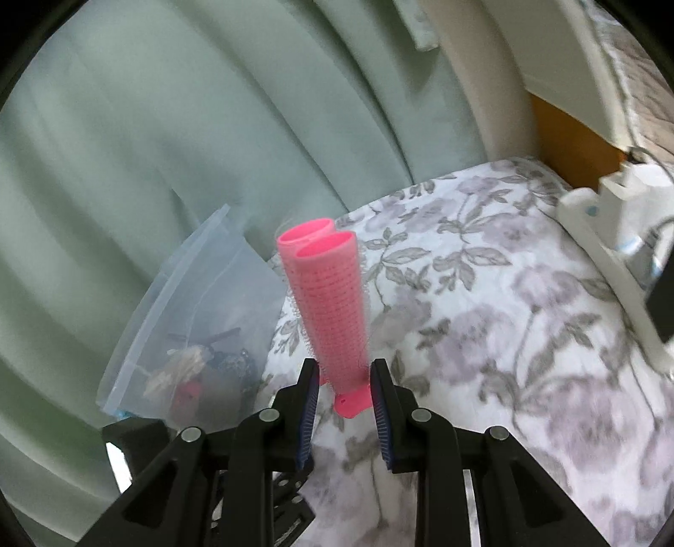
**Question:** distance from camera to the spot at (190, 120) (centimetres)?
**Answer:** 29.7 cm

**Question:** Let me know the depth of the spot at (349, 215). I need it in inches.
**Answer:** 16.9 in

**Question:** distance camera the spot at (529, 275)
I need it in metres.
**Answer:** 0.195 m

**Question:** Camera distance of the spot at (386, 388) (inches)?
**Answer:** 3.7 in

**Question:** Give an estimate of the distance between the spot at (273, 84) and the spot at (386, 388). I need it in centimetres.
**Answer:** 34.6 cm

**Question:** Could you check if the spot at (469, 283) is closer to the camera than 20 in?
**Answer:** yes

